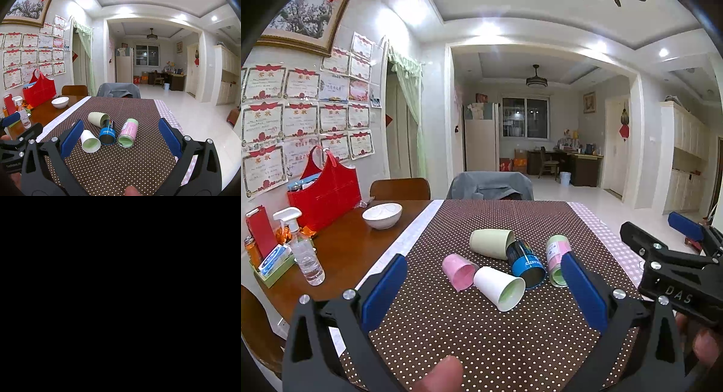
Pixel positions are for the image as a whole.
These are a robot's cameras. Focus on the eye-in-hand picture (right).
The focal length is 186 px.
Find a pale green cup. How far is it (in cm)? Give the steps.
Location: (491, 242)
Edges: (488, 256), (494, 228)
Apparent size = sqrt((494 - 488)^2 + (256 - 228)^2) = 29 px
Physical size: about 7.3 cm
Depth = focal length * physical size / apparent size = 186 * 7.3 / 29 = 46.8 cm
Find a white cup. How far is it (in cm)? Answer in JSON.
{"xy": [500, 288], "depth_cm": 29.6}
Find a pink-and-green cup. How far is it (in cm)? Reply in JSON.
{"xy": [556, 260], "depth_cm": 36.7}
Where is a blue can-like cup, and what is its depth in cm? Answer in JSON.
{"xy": [525, 264], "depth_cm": 35.7}
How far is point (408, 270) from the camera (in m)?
0.422
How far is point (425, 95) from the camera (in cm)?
212.7
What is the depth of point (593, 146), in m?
3.531
